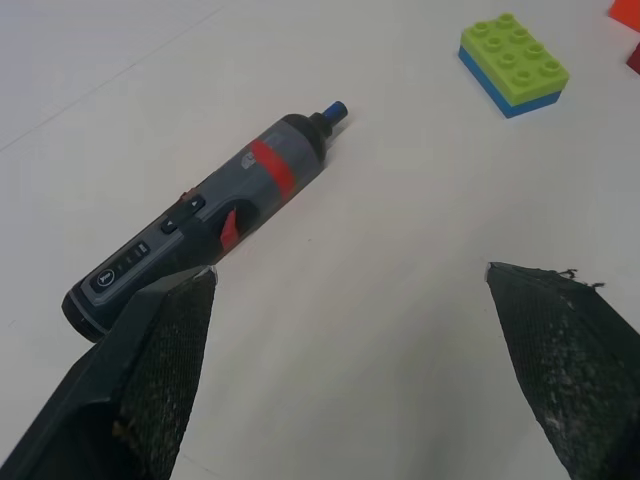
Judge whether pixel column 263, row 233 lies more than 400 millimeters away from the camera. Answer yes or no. no
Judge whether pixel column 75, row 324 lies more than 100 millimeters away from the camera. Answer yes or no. yes
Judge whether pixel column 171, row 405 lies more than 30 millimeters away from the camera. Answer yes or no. yes
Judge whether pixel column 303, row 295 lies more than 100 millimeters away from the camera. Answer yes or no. yes
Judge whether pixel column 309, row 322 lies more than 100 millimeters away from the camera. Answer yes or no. yes
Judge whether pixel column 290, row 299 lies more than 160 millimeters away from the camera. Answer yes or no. yes
